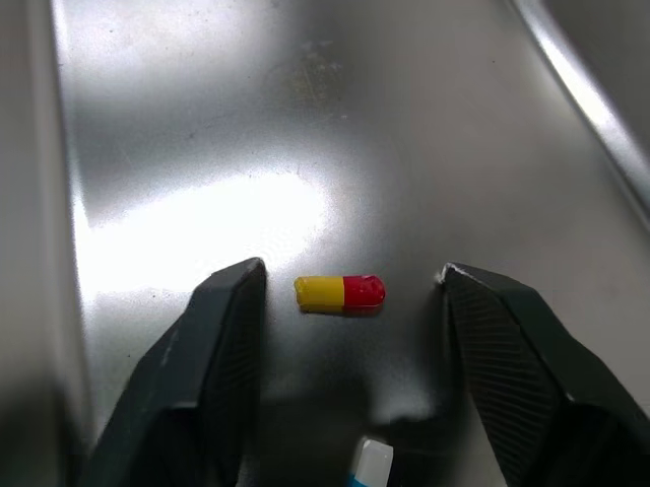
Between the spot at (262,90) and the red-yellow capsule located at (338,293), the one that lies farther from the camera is the spot at (262,90).
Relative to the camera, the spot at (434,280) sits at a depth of 4.3 inches.
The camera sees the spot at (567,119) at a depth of 5.1 inches.
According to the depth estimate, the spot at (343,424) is 3.7 inches from the camera.
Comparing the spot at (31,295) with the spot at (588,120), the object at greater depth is the spot at (588,120).
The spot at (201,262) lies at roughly 4.0 inches from the camera.
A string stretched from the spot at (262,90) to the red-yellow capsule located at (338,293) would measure 2.7 inches.
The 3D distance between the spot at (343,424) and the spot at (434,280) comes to 1.7 inches.
